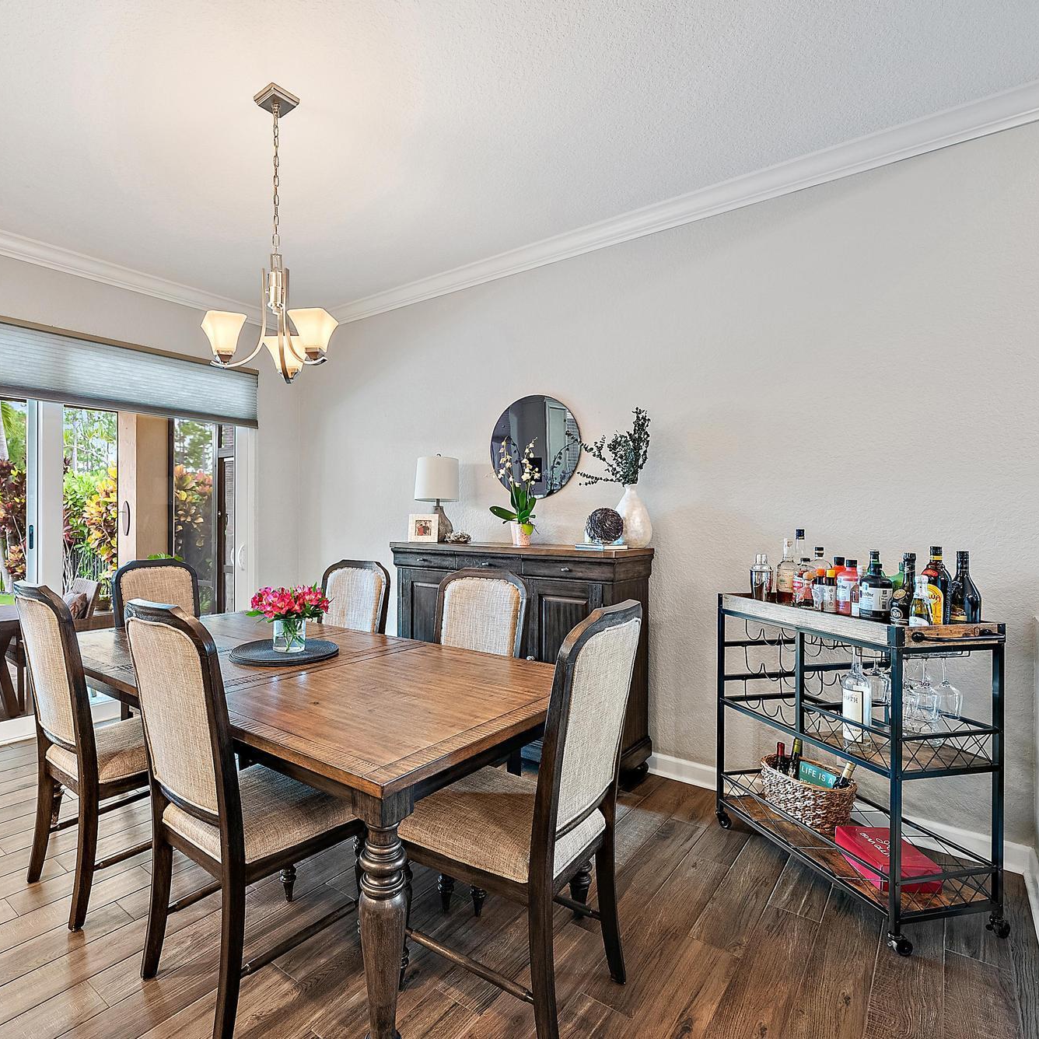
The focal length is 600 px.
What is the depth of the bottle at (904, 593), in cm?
194.0
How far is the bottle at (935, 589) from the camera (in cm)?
191.0
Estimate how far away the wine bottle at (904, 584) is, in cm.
194.0
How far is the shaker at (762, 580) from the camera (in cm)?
241.9
